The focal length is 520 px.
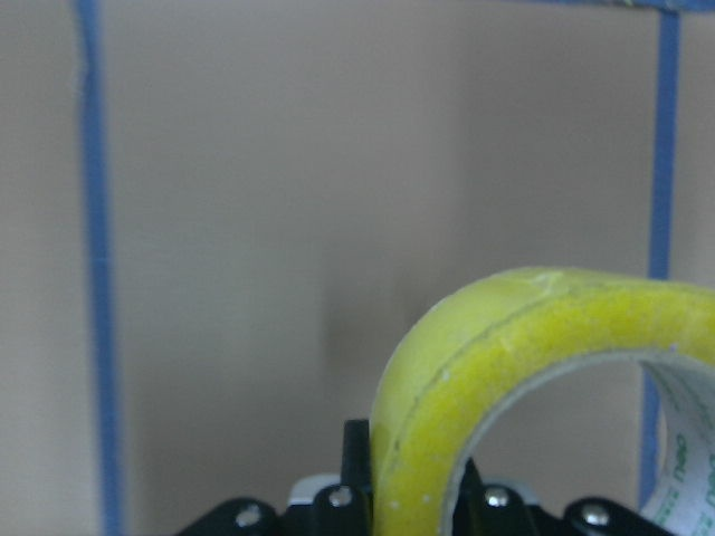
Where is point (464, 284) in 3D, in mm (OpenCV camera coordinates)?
(50, 7, 248)

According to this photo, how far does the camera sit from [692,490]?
16.3 cm

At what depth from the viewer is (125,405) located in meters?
0.237

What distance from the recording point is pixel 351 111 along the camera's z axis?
0.777 ft

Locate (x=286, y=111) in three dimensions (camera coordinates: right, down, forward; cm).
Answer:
(-3.3, -7.2, 23.4)

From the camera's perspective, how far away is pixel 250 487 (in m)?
0.246

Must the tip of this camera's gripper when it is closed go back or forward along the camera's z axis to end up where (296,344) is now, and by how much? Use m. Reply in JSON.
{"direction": "forward", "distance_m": 0.082}

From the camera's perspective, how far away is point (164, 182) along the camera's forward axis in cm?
23.1

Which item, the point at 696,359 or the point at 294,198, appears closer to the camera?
the point at 696,359

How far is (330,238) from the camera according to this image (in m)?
0.240

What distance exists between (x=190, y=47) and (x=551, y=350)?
0.661 feet

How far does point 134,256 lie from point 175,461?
0.097 m

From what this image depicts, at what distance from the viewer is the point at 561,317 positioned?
10.9 cm

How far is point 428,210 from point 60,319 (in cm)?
17.4

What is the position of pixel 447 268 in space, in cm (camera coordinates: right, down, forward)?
(4.1, -0.1, 24.6)

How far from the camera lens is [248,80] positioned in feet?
0.759

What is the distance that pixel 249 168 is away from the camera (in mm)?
234

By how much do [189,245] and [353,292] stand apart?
7.8cm

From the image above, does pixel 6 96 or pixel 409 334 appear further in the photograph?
pixel 6 96

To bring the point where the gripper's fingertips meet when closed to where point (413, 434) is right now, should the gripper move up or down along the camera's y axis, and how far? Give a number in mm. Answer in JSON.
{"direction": "up", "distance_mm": 22}

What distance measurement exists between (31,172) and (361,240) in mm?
148

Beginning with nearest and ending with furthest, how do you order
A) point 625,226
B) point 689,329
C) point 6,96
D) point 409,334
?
point 689,329 < point 409,334 < point 6,96 < point 625,226

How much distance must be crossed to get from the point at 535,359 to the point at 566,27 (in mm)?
198

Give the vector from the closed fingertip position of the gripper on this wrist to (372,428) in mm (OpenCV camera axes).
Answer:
(-9, -14, -17)

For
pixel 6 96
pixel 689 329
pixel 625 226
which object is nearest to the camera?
pixel 689 329

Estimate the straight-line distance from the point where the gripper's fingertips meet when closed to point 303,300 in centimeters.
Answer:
10.0

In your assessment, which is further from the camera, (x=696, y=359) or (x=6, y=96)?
(x=6, y=96)
